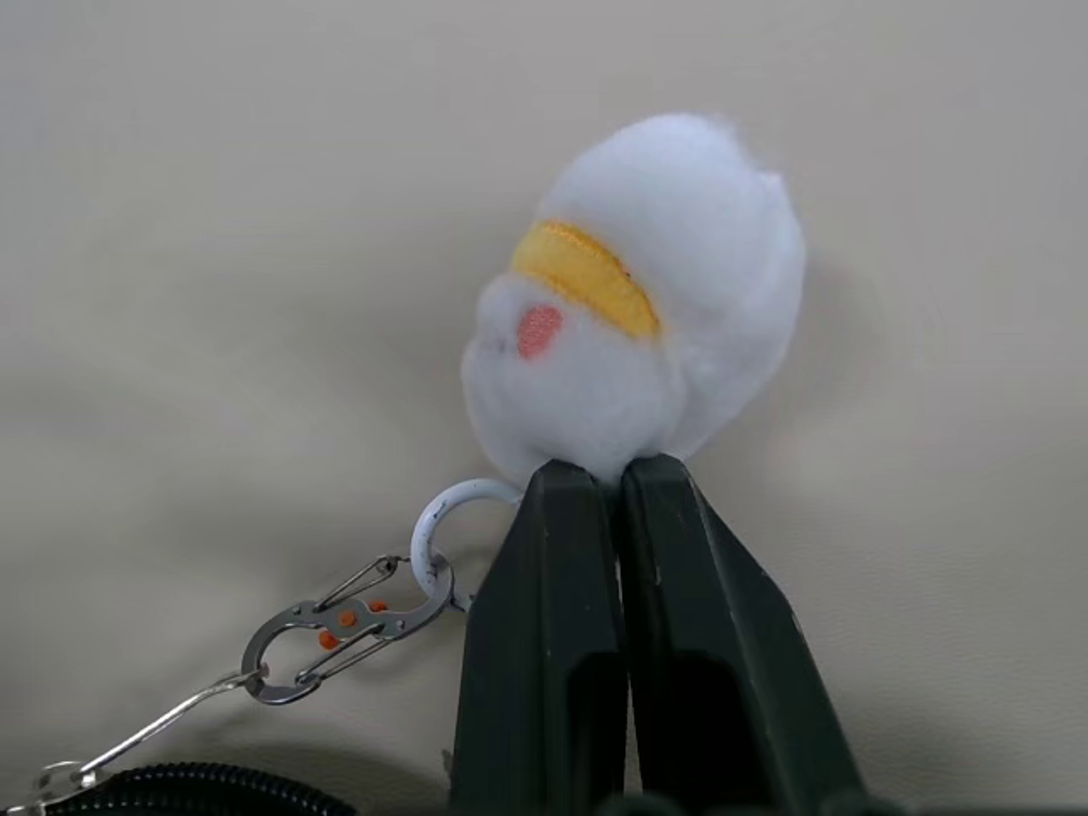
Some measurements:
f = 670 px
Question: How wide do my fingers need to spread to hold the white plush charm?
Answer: 0.040 m

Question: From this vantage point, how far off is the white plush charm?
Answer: 0.088 m

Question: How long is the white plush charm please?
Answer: 0.057 m

